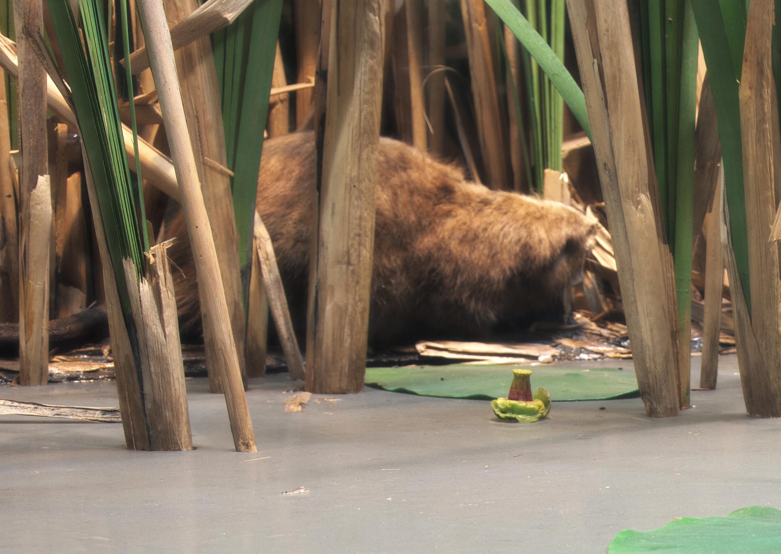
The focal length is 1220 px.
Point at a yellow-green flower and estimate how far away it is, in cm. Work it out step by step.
Location: (523, 400)
Opposite edges: (491, 407), (550, 395)
Apparent span = √((550 − 491)² + (407 − 395)²) = 60 px
Physical span ≈ 3.3 cm
Distance from the camera = focal length × physical span / apparent span = 1220 × 3.3 / 60 = 67.1 cm
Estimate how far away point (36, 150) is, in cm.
83.0
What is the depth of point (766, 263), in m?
0.659
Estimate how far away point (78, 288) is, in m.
1.052
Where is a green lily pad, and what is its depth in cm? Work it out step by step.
Location: (501, 380)
Opposite edges: (366, 378), (635, 385)
Apparent span = √((635 − 366)² + (385 − 378)²) = 269 px
Physical span ≈ 18.6 cm
Distance from the camera = focal length × physical span / apparent span = 1220 × 18.6 / 269 = 84.4 cm
